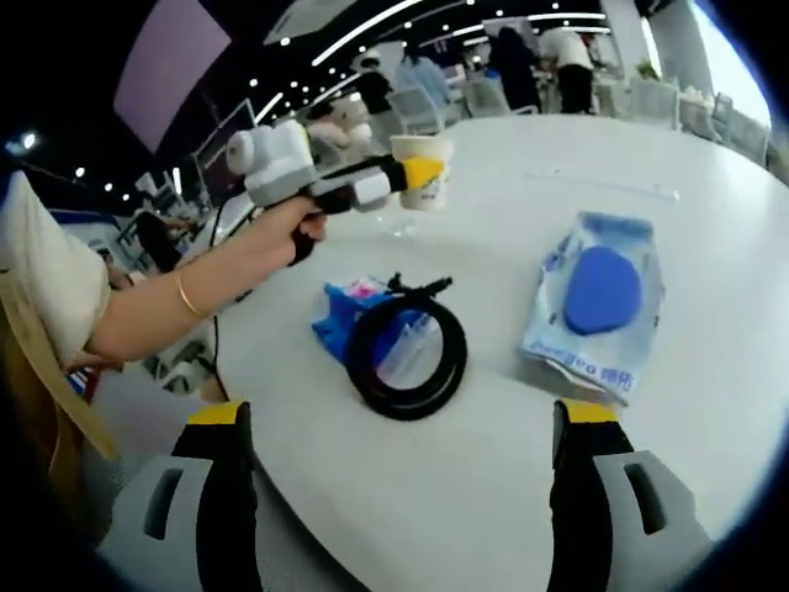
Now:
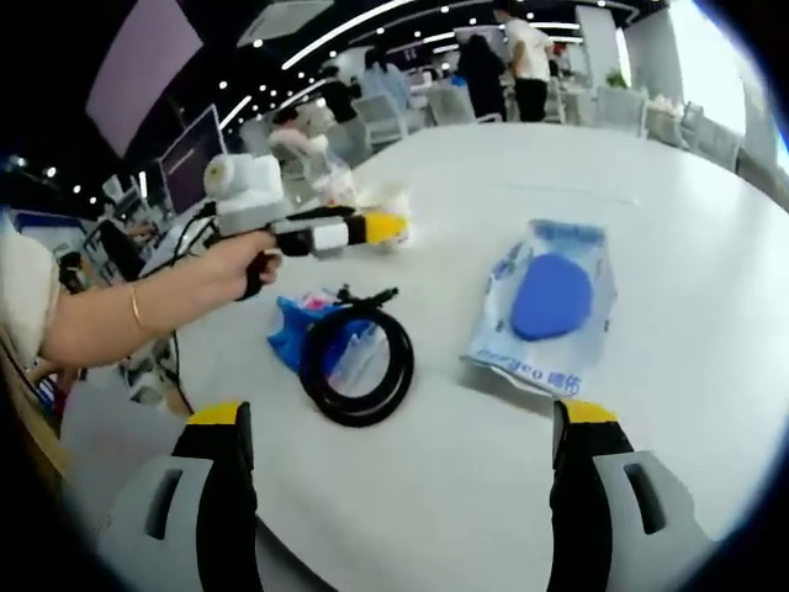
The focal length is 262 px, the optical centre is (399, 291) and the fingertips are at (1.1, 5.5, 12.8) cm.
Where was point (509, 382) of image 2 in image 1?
[564, 377]
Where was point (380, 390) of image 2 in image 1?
[431, 382]
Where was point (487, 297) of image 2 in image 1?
[539, 290]
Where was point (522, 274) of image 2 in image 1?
[572, 267]
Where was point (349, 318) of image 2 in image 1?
[400, 308]
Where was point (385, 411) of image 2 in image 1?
[435, 404]
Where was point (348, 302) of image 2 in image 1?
[399, 292]
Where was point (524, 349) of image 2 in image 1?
[577, 343]
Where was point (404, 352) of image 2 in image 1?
[458, 343]
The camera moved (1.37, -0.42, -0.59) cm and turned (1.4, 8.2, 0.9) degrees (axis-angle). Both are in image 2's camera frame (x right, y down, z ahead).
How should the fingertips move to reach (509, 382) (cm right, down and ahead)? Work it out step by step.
Match in image 1: (564, 377)
Lens distortion: too large to triangulate
Depth by eye ≈ 18.6 cm
Right of the camera ≈ 8.7 cm
Down from the camera ≈ 7.2 cm
Offset = (right, down, depth) − fingertips = (8.7, 7.2, 18.6) − (1.1, 5.5, 12.8) = (7.6, 1.7, 5.8) cm
Between the fingers? no
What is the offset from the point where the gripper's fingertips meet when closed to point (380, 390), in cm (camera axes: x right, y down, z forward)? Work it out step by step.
Match in image 1: (431, 382)
Lens distortion: too large to triangulate
Depth by eye ≈ 19.4 cm
Right of the camera ≈ -1.5 cm
Down from the camera ≈ 7.7 cm
Offset = (right, down, depth) − fingertips = (-1.5, 7.7, 19.4) − (1.1, 5.5, 12.8) = (-2.6, 2.2, 6.6) cm
Between the fingers? no
